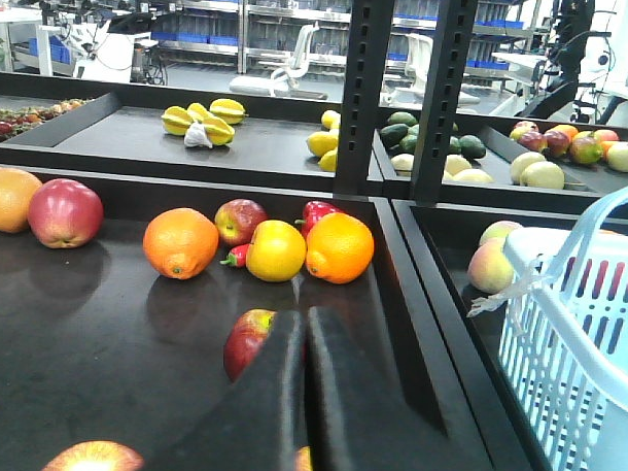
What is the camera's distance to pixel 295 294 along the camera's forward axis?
67.2 cm

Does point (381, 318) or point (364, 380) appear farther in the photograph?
point (381, 318)

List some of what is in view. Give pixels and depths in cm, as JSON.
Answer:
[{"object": "apple", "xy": [249, 340], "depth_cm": 45.4}, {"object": "basket", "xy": [580, 330], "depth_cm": 37.1}]

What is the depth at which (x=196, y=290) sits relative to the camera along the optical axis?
2.149 ft

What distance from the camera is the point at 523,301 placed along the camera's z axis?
493mm

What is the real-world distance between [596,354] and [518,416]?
180 mm

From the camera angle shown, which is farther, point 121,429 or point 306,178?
point 306,178

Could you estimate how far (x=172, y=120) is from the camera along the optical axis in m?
1.297

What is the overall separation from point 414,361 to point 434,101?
44.0 cm

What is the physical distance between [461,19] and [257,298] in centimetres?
48.7

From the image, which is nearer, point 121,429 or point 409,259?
point 121,429

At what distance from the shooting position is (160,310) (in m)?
0.608

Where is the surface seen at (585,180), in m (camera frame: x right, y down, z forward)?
(0.666, -0.135, 1.271)

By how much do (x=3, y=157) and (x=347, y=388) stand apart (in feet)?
3.257

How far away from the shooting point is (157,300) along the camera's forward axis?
2.053 feet

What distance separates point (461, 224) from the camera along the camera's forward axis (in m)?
0.831

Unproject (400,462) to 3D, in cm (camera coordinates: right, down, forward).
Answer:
(1.1, 3.0, 6.8)

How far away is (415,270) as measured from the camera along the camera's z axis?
0.617 metres
